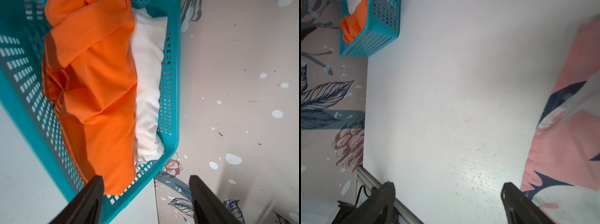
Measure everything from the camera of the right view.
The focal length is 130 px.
find the forward offset of the pink patterned shorts at (x=583, y=140) from the fingertips along the gripper's pointing direction
=> 61 mm
Estimate how far the pink patterned shorts at (x=583, y=140) sits to the left or right of the gripper tips.
=> right: 157 mm
